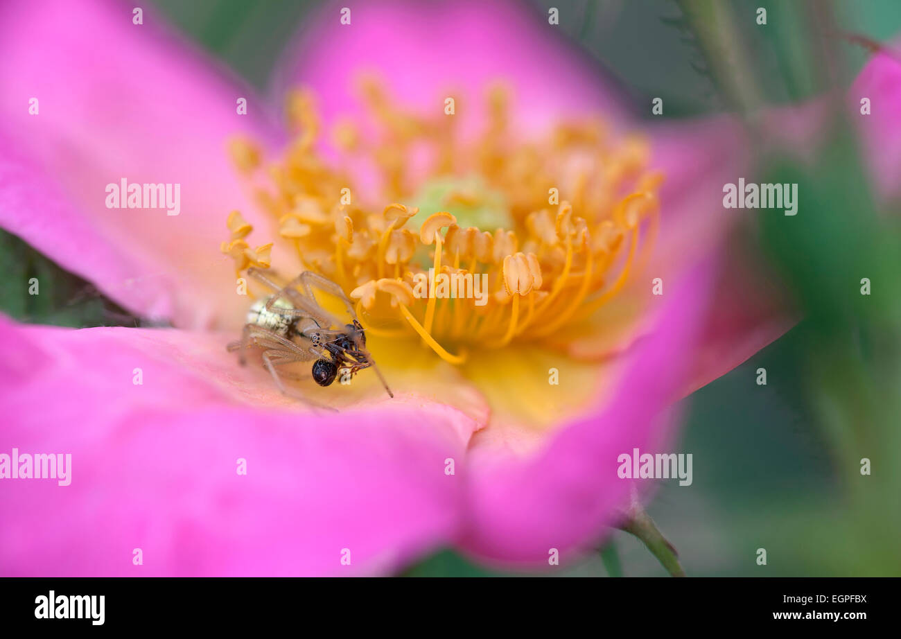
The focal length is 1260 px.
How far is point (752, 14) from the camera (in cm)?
4.6
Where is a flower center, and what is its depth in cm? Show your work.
Pixel: (456, 220)
Edges: (233, 213), (651, 238)
Apparent size = sqrt((651 - 233)**2 + (238 - 213)**2) = 419 px
Actual size ~ 2.3 cm
Depth = focal length * actual size / apparent size = 1260 * 2.3 / 419 = 6.9 cm
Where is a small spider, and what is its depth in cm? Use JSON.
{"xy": [305, 333], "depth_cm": 6.2}
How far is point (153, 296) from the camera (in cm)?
6.7
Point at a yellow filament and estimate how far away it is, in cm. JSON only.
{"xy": [432, 284], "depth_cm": 6.2}
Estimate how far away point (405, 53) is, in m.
0.094
